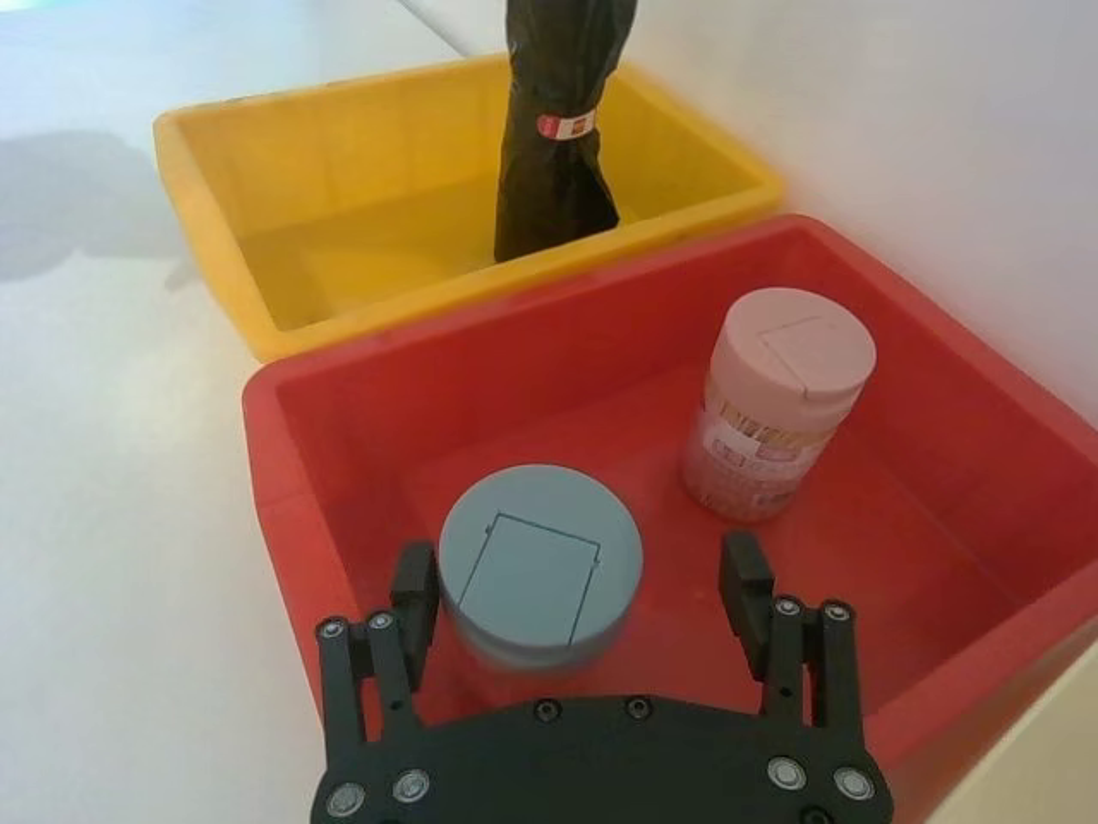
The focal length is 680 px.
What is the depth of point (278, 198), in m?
0.350
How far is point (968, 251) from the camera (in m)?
0.266
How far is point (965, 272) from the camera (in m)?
0.270
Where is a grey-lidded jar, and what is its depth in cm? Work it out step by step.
Position in the image: (539, 565)
Edges: (465, 630), (611, 492)
Apparent size = √((611 - 465)² + (630 - 492)²) = 201 px
Actual size ≈ 5.0 cm
Depth = focal length × actual size / apparent size = 680 × 5.0 / 201 = 16.9 cm
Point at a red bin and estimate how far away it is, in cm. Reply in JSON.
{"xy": [325, 445], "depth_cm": 23.5}
